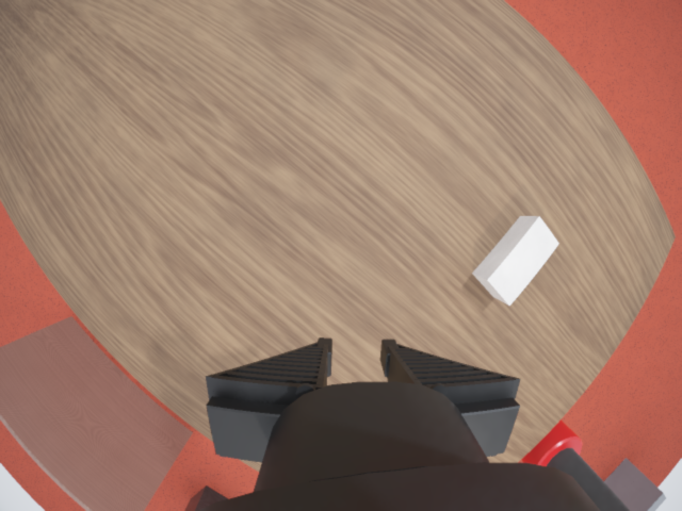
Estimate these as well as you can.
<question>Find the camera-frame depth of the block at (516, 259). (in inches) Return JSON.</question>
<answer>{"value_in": 10.0}</answer>
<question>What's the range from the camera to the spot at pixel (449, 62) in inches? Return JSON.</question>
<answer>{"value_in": 10.4}</answer>
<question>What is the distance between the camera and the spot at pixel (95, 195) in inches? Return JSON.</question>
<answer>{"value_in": 10.9}</answer>
